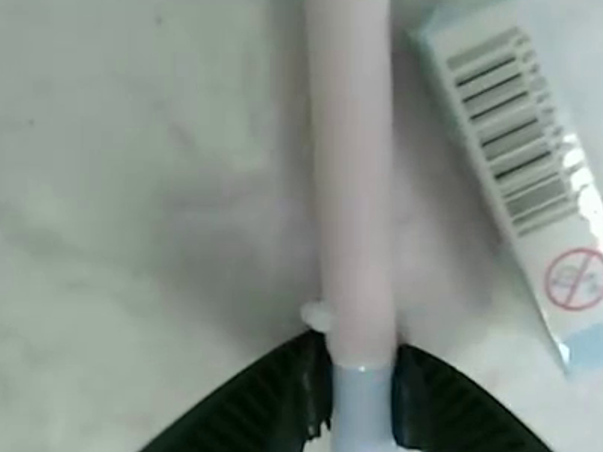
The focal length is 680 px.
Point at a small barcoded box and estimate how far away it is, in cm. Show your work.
Pixel: (535, 172)
Edges: (487, 201), (587, 158)
Size in pixels = sqrt((587 - 487)**2 + (201 - 158)**2) = 109 px
Physical size ~ 1.5 cm
Depth = focal length * physical size / size in pixels = 680 * 1.5 / 109 = 9.4 cm
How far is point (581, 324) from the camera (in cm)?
10.7
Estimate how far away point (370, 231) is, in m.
0.105
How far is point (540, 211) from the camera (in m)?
0.100
